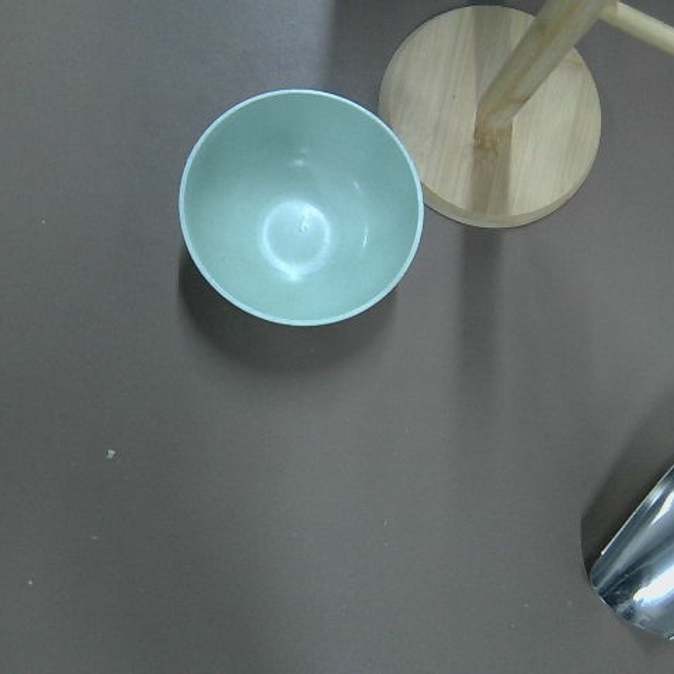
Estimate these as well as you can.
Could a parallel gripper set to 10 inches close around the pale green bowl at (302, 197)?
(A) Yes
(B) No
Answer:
A
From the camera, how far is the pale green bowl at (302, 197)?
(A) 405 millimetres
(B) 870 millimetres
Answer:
A
